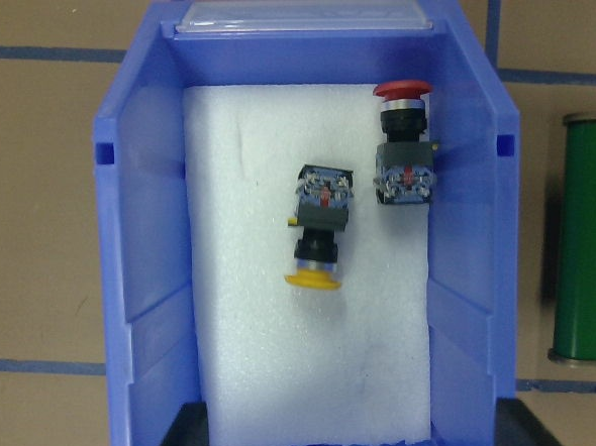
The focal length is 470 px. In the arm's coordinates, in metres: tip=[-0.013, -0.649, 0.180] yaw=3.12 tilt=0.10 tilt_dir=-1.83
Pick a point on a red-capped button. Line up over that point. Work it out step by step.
Red-capped button: pixel (410, 88)
Going straight down, the gripper lands at: (325, 324)
Gap right in the picture ≈ 0.058 m
Gap up in the picture ≈ 0.155 m
Picture right, in the arm's axes = (cos(yaw), sin(yaw)) = (cos(3.12), sin(3.12)) = (-1.000, 0.022)
Picture up, in the arm's axes = (-sin(yaw), cos(yaw)) = (-0.022, -1.000)
Move = gap right × picture right + gap up × picture up = 0.058 × (-1.000, 0.022) + 0.155 × (-0.022, -1.000) = (-0.061, -0.154) m
Goal = tip + move = (-0.013, -0.649) + (-0.061, -0.154) = (-0.074, -0.803) m
Distance to move = √((-0.061)² + (-0.154)²) = 0.166 m
Lined up before the move (within 0.02 m)? 0.166 ≥ 0.02, so no
